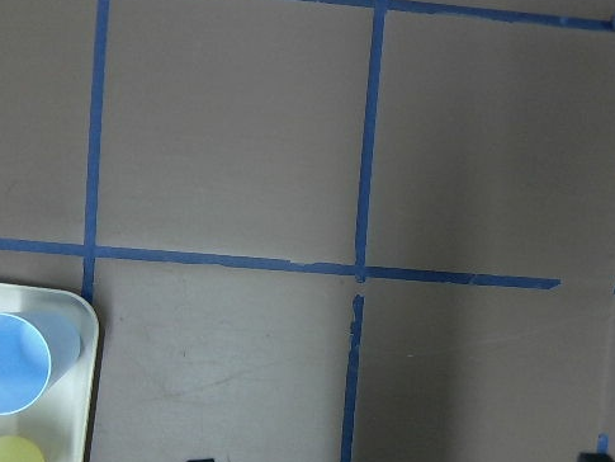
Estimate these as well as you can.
The distance from the camera to the spot at pixel (259,156) comes out to 53.2 cm.
The distance from the camera to the spot at pixel (597,244) is 52.7 cm.
The spot at pixel (164,363) sits 53.3 cm from the camera.
